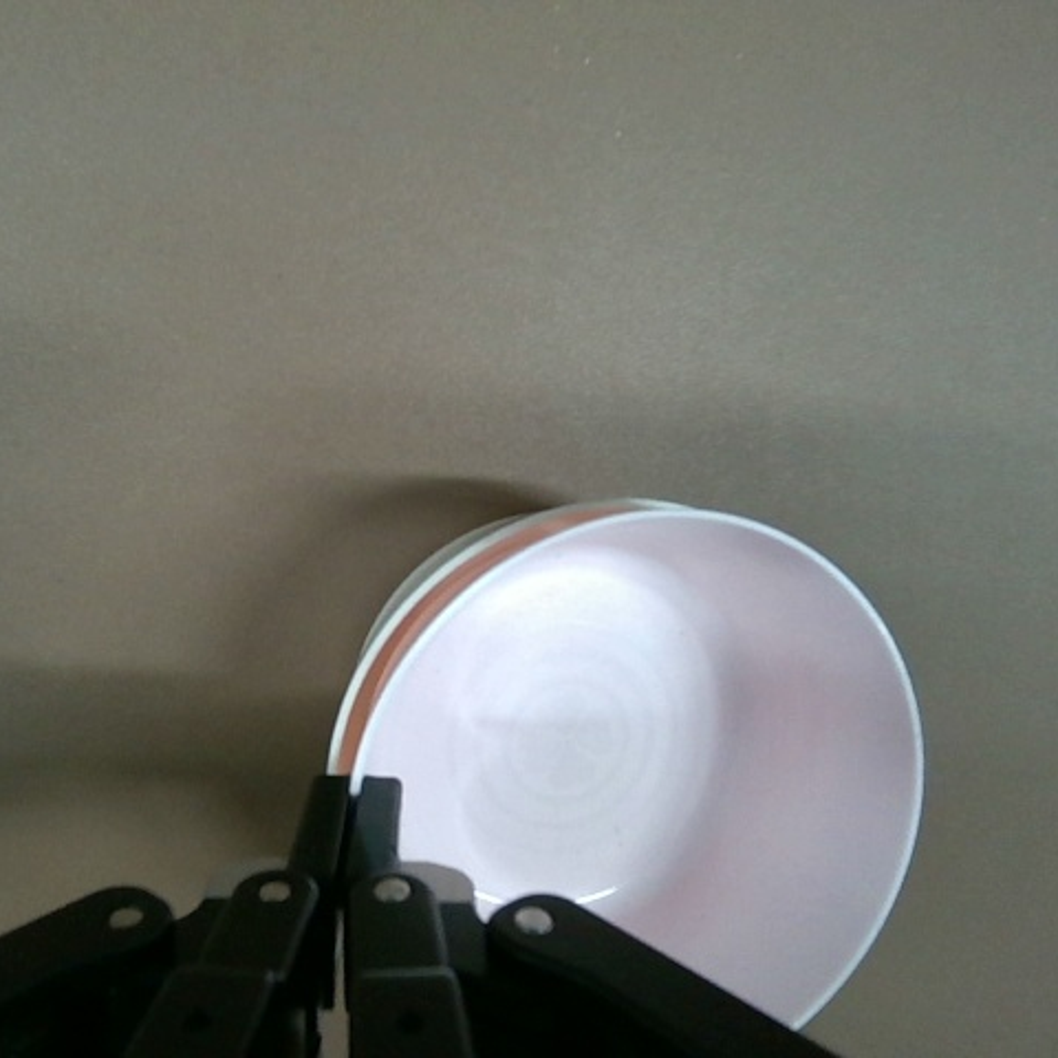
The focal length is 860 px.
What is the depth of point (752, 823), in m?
0.197
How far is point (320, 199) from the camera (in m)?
0.184
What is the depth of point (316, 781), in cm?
15.9
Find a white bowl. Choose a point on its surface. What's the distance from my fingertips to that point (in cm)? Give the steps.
Where the fingertips would meet: at (354, 861), depth ~ 16.4 cm
White bowl: at (638, 715), depth ~ 20.3 cm
Forward = object depth - fingertip depth = 20.3 - 16.4 = 3.9 cm
Right of the fingertips ~ 6.5 cm
Down from the fingertips ~ -2.0 cm
Distance = sqrt(forward**2 + right**2 + down**2) = sqrt(3.9**2 + 6.5**2 + (-2.0)**2) = 7.8 cm
